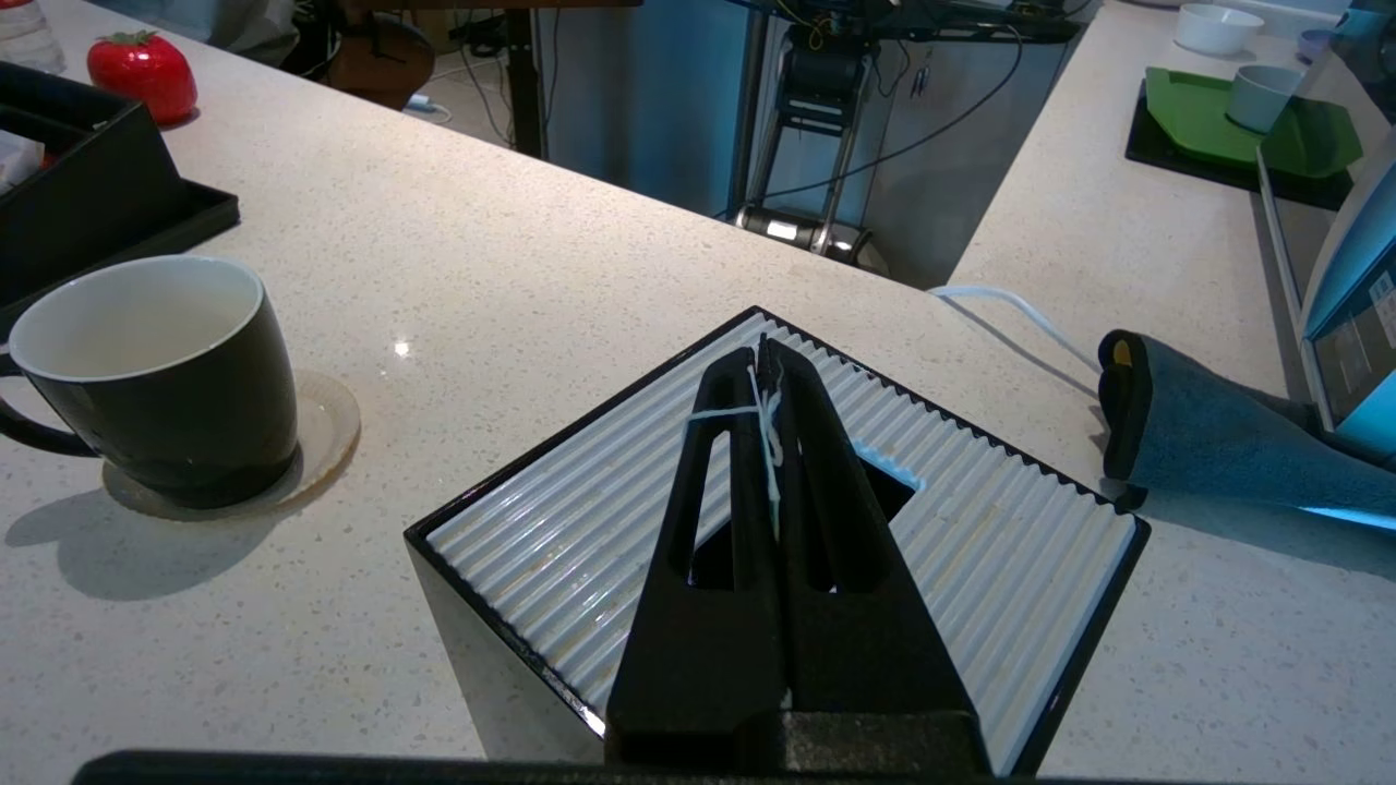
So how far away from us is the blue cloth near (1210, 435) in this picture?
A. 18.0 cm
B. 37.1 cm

B

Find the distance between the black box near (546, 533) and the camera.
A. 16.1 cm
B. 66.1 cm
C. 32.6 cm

A

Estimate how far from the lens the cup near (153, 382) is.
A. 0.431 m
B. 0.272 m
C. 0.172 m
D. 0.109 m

B

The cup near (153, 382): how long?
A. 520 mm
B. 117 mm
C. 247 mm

B

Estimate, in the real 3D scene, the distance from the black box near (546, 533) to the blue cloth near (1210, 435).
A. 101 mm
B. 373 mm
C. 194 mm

B

